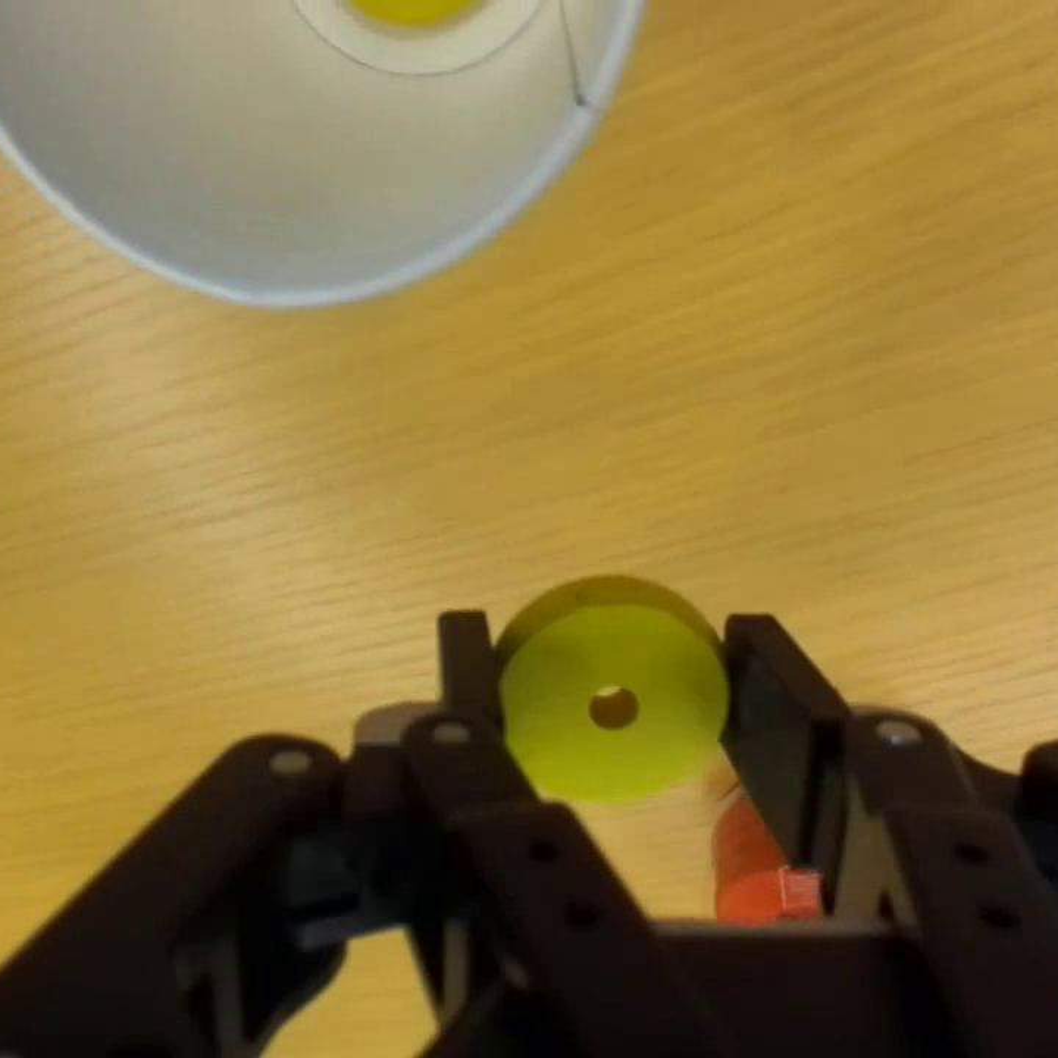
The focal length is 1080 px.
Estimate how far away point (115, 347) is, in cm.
27.1
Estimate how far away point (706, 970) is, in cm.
9.0
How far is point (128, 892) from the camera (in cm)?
9.7
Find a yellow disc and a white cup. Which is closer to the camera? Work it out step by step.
Yellow disc: at (617, 695), depth ≈ 16.0 cm
White cup: at (290, 149), depth ≈ 18.9 cm
Depths: 16.0 < 18.9
Closer: yellow disc
